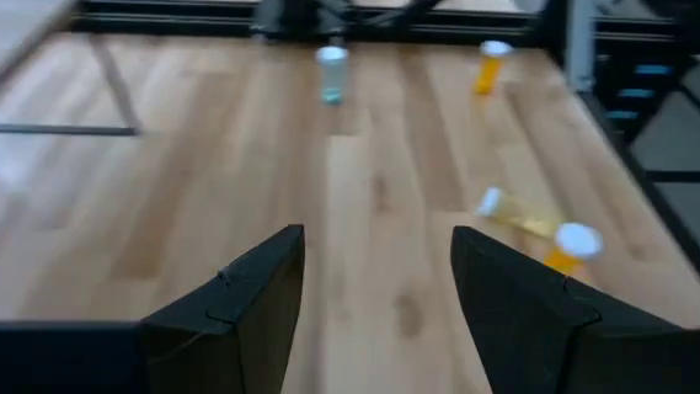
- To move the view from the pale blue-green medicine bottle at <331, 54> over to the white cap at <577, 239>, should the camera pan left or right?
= right
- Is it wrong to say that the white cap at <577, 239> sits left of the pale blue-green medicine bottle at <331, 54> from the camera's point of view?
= yes
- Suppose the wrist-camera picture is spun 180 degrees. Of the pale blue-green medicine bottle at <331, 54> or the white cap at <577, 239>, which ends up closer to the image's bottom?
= the pale blue-green medicine bottle
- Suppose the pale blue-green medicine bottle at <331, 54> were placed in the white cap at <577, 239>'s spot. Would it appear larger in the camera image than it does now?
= yes
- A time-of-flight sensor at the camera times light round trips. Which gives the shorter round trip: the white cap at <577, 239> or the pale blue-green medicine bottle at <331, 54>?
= the white cap
